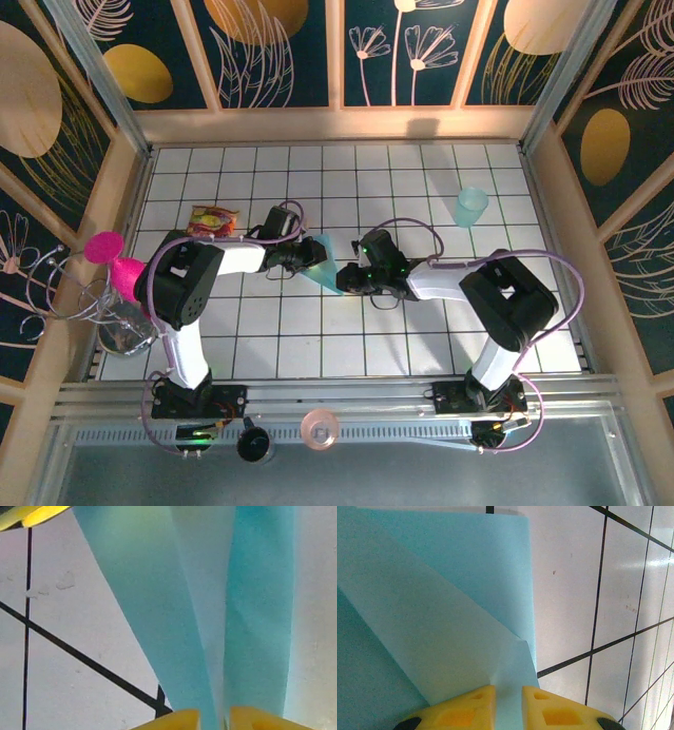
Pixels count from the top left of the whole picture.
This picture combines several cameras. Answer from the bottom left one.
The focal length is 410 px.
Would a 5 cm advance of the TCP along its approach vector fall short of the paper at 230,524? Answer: nope
